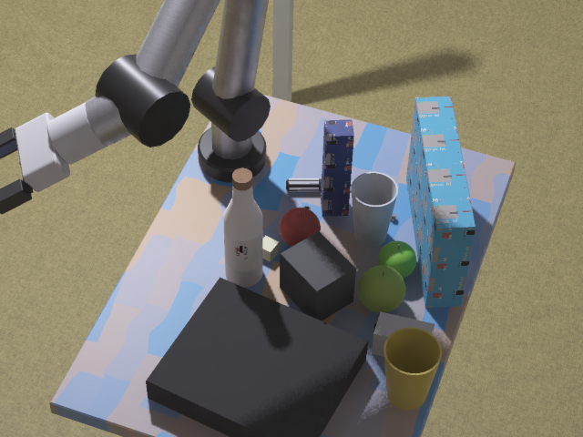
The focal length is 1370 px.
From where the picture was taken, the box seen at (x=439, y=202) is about 203 centimeters away.
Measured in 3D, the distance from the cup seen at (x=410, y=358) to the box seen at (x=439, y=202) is 24 centimeters.
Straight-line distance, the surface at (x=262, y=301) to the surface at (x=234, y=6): 45 centimeters.
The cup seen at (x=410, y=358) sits 203 centimeters from the camera.
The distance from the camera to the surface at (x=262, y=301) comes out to 209 centimeters.
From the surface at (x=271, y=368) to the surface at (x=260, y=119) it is 45 centimeters.
